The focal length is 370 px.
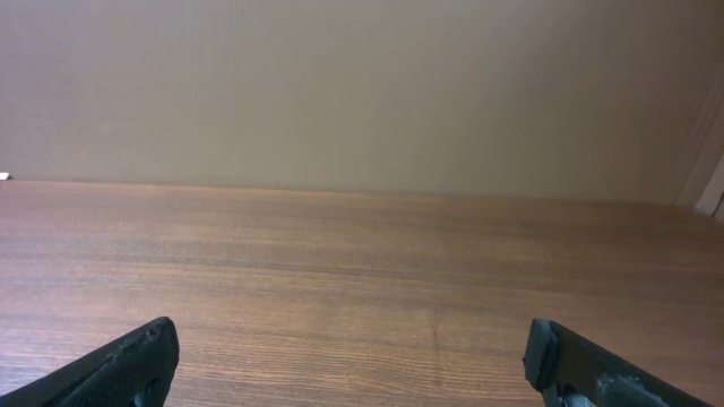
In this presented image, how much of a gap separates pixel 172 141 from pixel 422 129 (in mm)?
421

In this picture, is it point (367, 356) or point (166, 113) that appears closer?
point (367, 356)

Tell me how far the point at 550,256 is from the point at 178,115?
1.960ft

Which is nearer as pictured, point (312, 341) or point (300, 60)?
point (312, 341)

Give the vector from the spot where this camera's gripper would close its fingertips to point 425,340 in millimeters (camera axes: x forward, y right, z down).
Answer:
(242, 63, 92)

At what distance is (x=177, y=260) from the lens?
44.3 centimetres

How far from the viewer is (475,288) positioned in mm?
406

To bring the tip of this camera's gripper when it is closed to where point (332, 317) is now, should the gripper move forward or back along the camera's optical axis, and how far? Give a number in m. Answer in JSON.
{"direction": "forward", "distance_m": 0.267}

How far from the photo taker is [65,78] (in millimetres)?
583

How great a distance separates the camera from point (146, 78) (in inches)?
22.71

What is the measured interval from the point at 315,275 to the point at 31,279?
0.315m

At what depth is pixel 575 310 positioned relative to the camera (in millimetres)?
377

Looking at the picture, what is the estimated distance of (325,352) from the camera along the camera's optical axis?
32.3 cm

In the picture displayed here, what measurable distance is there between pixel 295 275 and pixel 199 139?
0.335 m

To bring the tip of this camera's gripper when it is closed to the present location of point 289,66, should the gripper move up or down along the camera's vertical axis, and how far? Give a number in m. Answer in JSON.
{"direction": "up", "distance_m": 0.244}

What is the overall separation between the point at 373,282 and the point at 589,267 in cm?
26.9

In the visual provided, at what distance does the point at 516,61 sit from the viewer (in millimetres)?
539

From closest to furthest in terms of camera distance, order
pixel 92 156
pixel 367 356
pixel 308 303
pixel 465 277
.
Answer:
pixel 367 356 < pixel 308 303 < pixel 465 277 < pixel 92 156

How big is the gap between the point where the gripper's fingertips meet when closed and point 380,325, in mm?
273

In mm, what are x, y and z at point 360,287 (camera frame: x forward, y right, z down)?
(405, 2, 94)

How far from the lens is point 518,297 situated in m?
0.394

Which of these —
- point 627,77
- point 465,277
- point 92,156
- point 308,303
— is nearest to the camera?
point 308,303

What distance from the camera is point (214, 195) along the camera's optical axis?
0.618 meters

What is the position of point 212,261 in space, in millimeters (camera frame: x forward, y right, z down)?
(444, -177, 72)

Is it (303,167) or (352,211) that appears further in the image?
(303,167)

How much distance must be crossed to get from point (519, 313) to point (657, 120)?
0.431 m

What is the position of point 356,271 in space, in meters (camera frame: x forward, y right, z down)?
(0.431, -0.001, 0.081)
